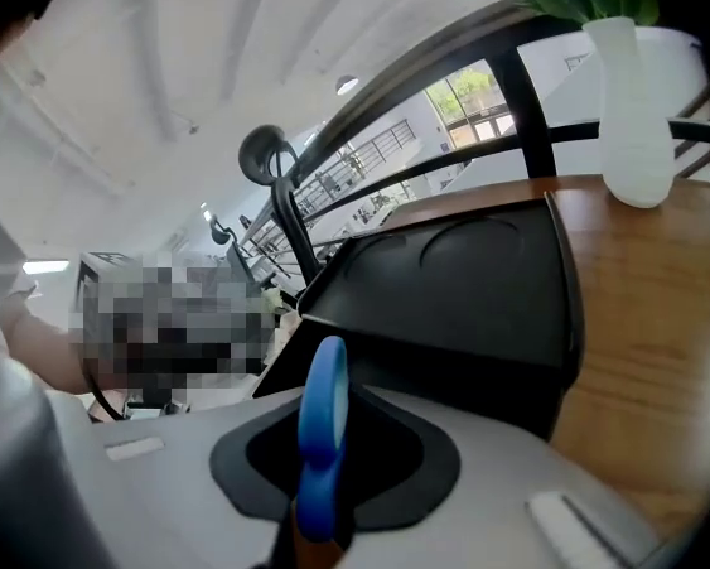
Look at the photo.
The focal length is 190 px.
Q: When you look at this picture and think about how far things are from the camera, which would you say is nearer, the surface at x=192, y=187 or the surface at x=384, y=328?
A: The surface at x=384, y=328.
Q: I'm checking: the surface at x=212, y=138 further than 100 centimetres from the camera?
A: Yep.
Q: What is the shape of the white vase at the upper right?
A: It is tall and slender, with a narrower neck and a rounded lower body.
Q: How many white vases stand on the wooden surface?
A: One
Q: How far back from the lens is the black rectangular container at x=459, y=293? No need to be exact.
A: 12 centimetres.
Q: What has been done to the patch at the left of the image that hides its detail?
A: It has been pixelated
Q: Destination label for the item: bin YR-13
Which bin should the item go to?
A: Bin YR-13
